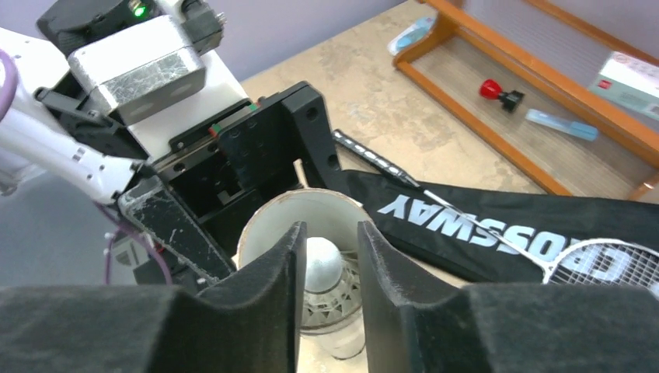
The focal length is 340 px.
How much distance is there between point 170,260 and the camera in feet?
1.830

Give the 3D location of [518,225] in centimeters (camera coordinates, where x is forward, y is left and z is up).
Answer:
(53.5, -29.2, -5.4)

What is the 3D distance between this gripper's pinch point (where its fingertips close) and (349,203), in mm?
23

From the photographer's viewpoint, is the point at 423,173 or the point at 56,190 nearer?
the point at 423,173

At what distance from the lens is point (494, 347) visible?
31mm

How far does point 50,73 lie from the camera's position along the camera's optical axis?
263 mm

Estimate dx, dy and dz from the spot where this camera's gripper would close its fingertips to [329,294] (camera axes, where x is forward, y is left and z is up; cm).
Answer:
(1.0, 0.2, -3.3)

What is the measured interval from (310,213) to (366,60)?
0.659m

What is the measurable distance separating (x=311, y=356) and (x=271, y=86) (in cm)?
54.8

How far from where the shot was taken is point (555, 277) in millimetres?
493

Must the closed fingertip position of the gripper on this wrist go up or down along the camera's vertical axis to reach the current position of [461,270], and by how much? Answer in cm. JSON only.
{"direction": "down", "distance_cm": 10.6}

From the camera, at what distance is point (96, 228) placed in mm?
607

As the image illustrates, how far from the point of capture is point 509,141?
0.624 meters

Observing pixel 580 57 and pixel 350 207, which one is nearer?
pixel 350 207

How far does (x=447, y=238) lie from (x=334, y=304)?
0.427 metres

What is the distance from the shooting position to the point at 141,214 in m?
0.160

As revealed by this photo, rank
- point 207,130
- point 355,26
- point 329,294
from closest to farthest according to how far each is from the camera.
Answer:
point 329,294 → point 207,130 → point 355,26

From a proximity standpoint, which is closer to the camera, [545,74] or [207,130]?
[207,130]

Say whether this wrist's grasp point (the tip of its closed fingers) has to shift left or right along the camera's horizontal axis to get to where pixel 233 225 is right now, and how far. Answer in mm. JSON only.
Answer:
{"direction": "left", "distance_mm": 62}

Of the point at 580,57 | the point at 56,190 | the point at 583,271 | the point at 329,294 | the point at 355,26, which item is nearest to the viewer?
the point at 329,294

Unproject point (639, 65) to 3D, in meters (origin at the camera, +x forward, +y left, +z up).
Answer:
(0.447, -0.406, 0.169)

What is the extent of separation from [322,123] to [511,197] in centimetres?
47.1

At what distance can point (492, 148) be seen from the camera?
0.622m

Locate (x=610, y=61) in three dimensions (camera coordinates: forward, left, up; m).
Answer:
(0.455, -0.375, 0.178)

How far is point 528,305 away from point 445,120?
0.674 meters

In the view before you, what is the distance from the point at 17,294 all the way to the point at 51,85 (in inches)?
12.21

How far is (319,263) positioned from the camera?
0.530ft
